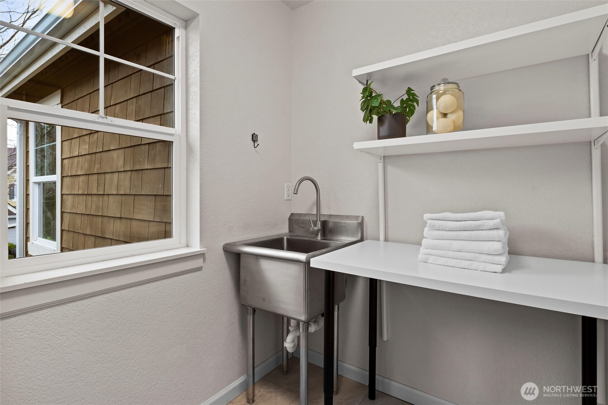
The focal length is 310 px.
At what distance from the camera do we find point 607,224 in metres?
1.24

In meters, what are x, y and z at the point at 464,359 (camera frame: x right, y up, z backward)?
(0.78, -0.76, -1.51)

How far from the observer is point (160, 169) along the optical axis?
58.5 inches

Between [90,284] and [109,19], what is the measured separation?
1078 millimetres

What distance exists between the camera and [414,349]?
1.65m

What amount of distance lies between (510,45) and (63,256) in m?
1.88

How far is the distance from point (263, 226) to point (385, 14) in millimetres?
1395

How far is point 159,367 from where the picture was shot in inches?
53.4

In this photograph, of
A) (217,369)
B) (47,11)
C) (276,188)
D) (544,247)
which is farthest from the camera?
(276,188)

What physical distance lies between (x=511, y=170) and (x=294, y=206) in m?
1.25

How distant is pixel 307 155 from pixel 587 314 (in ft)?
5.11

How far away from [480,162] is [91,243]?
1.74 m

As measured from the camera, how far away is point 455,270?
112cm

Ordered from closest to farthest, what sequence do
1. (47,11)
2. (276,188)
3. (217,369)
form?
1. (47,11)
2. (217,369)
3. (276,188)

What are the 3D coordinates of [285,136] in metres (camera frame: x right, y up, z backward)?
(-0.13, 0.44, -2.08)

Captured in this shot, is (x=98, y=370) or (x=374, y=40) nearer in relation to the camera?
(x=98, y=370)

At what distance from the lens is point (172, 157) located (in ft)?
4.99

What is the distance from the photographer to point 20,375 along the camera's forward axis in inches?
39.0

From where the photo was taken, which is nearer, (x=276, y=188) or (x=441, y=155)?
(x=441, y=155)

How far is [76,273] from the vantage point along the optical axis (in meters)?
1.07

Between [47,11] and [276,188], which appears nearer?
[47,11]

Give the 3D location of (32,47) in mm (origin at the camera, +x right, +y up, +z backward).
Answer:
(-957, 547, -1096)

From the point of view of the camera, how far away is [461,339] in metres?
1.51
